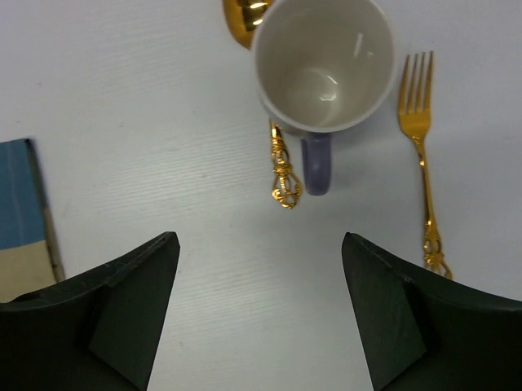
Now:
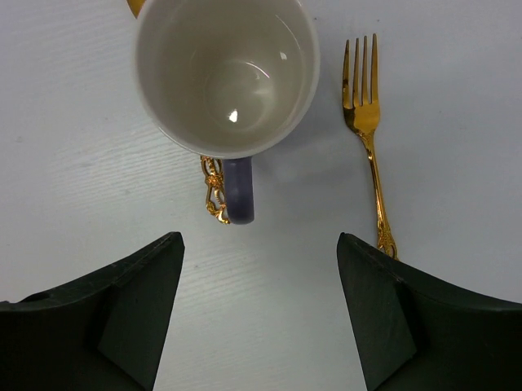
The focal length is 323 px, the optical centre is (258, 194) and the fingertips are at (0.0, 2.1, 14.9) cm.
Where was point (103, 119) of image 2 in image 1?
[192, 112]
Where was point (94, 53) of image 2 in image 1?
[192, 57]
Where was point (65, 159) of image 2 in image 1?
[156, 143]
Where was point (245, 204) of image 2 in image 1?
[323, 178]
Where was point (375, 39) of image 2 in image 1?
[432, 56]
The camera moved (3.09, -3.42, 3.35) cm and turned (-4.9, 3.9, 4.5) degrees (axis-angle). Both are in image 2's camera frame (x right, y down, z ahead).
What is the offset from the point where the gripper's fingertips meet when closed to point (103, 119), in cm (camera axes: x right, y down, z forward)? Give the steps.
Match in image 1: (192, 112)
Lens distortion: small
With the camera's turn undone = (192, 112) rotated by (4.9, -3.9, -4.5) degrees = (159, 87)
Disparity in x = 159 - 103 = 56 px
Pixels from centre = 159 - 258 = -99 px
Depth = (focal length · move right - pixels from centre · move ahead) / disparity = (323 · 3.09 - (-99) · 3.35) / 56 = (998.07 - (-331.65)) / 56 = 1329.72 / 56 = 23.7 cm
Right of the camera ≈ -11.6 cm
Down from the camera ≈ -5.6 cm
Offset = (right, down, depth) - fingertips = (-11.6, -5.6, 23.7) - (0.0, 2.1, 14.9) = (-11.6, -7.7, 8.8) cm
Between the fingers? no
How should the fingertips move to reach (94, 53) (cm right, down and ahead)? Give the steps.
Match in image 1: (192, 57)
Lens distortion: small
With the camera's turn undone = (192, 57) rotated by (4.9, -3.9, -4.5) degrees = (153, 27)
Disparity in x = 153 - 94 = 59 px
Pixels from centre = 153 - 258 = -105 px
Depth = (focal length · move right - pixels from centre · move ahead) / disparity = (323 · 3.09 - (-105) · 3.35) / 59 = (998.07 - (-351.75)) / 59 = 1349.82 / 59 = 22.9 cm
Right of the camera ≈ -11.8 cm
Down from the camera ≈ -10.2 cm
Offset = (right, down, depth) - fingertips = (-11.8, -10.2, 22.9) - (0.0, 2.1, 14.9) = (-11.8, -12.3, 8.0) cm
Between the fingers? no
